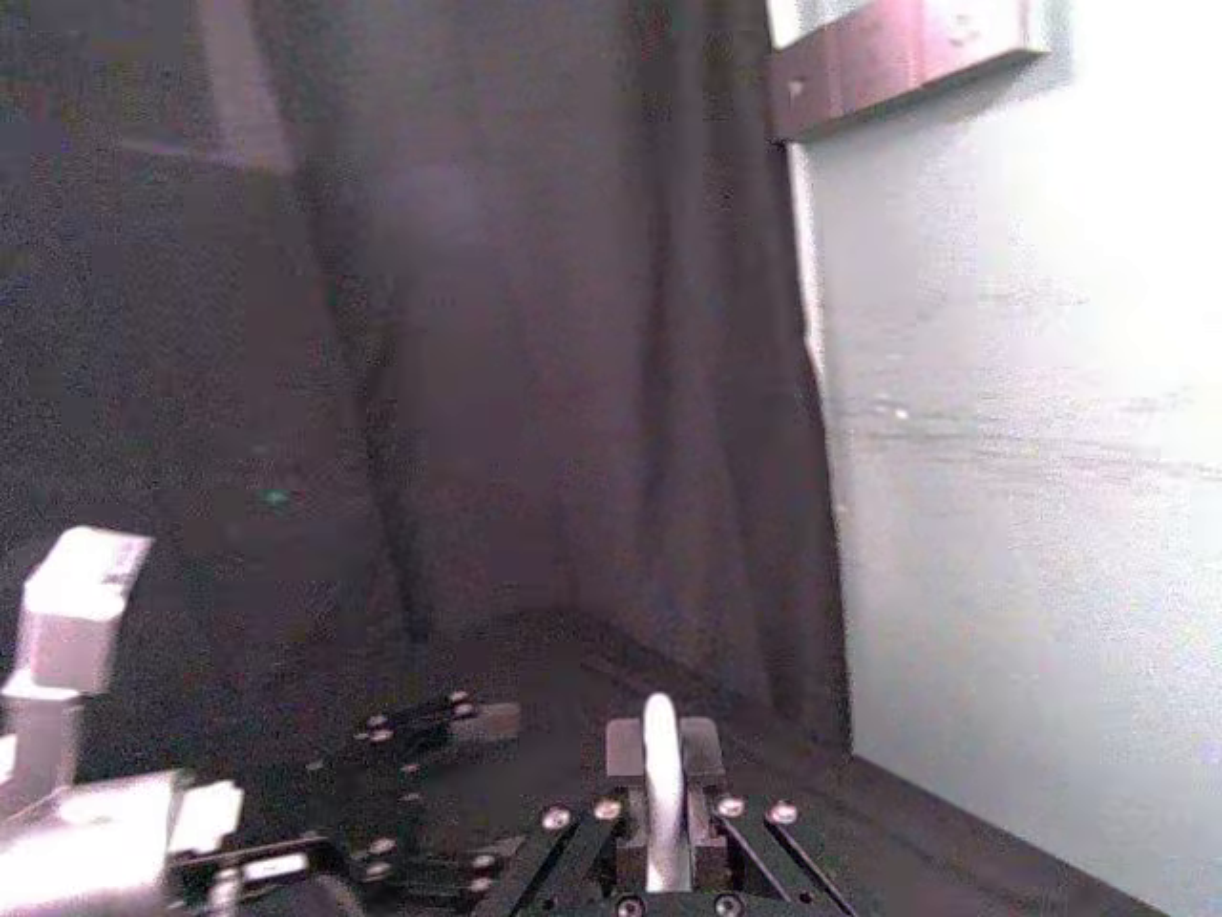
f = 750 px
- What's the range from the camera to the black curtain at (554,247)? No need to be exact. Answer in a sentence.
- The image puts the black curtain at (554,247) at a depth of 31 in.
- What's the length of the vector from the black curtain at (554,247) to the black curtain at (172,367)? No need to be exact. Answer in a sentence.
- Going straight from the black curtain at (554,247) to the black curtain at (172,367) covers 15 in.
